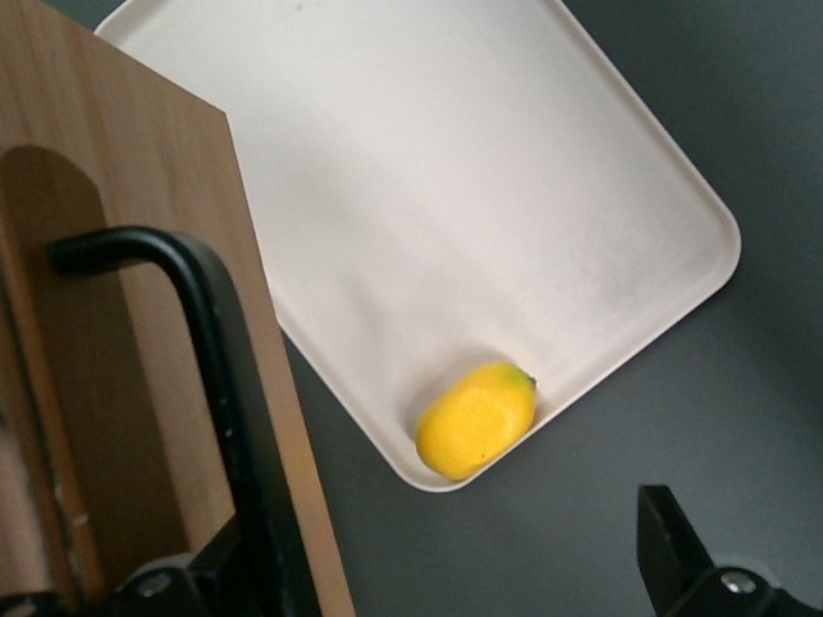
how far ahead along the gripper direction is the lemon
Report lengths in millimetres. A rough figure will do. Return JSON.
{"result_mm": 184}

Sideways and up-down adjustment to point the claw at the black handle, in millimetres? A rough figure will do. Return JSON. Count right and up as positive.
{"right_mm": -40, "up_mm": 41}

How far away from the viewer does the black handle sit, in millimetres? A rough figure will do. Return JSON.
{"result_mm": 111}

